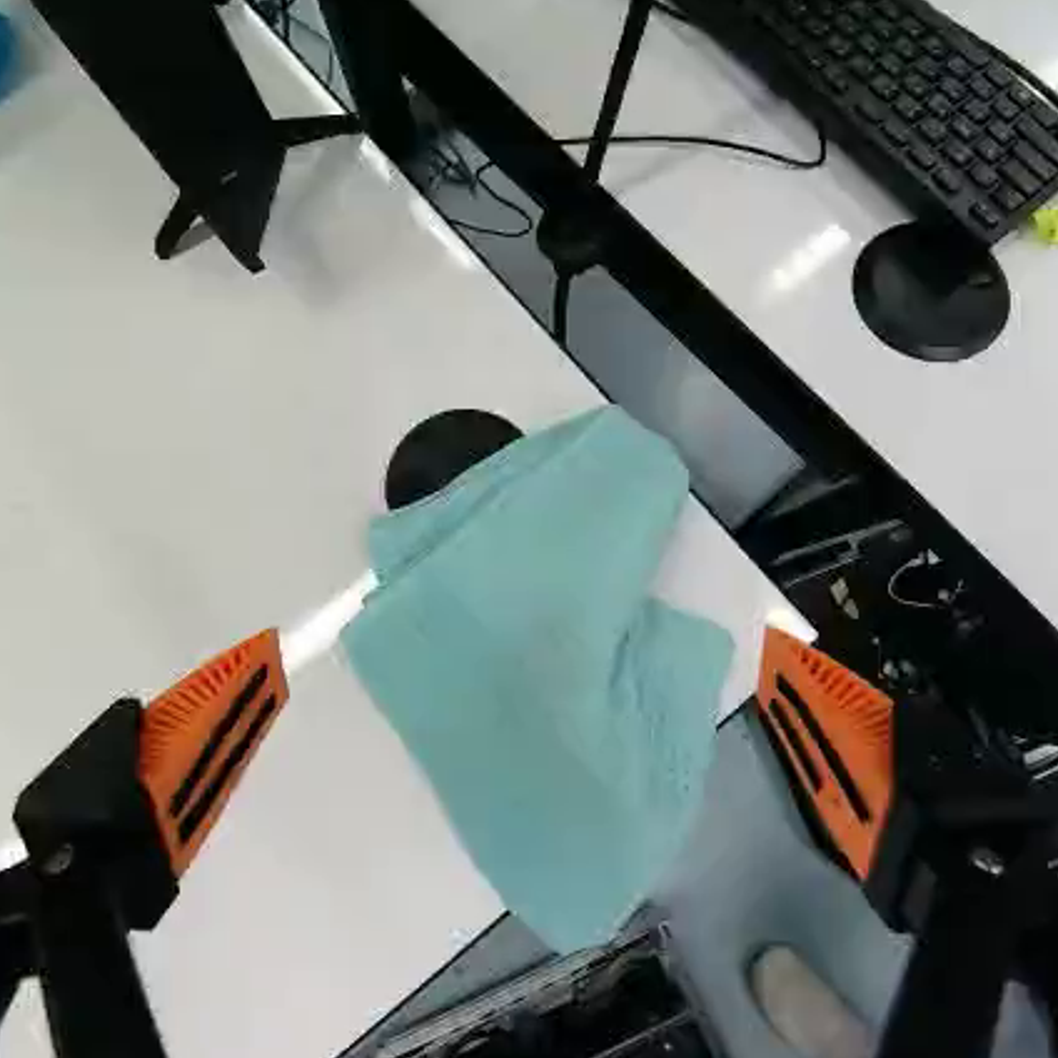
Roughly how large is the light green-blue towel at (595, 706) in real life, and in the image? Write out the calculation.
Real size ≈ 21.8 cm
Edges: (465, 474), (678, 852)
Apparent size = √((678 - 465)² + (852 - 474)²) = 434 px
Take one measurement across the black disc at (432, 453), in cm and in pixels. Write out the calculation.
Real size ≈ 7.4 cm
Edges: (385, 485), (493, 414)
Apparent size = √((493 - 385)² + (485 - 414)²) = 129 px
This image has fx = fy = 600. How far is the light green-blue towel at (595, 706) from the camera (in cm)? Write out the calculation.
Distance = focal length × real size / apparent size = 600 × 21.8 / 434 = 30.1 cm
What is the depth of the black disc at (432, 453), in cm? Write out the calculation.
Distance = focal length × real size / apparent size = 600 × 7.4 / 129 = 34.4 cm
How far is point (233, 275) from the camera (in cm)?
37.3
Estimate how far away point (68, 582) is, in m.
0.335
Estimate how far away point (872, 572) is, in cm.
93.8
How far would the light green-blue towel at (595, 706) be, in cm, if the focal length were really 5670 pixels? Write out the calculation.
Distance = focal length × real size / apparent size = 5670 × 21.8 / 434 = 284.8 cm
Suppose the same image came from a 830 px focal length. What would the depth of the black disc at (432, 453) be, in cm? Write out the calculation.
Distance = focal length × real size / apparent size = 830 × 7.4 / 129 = 47.6 cm
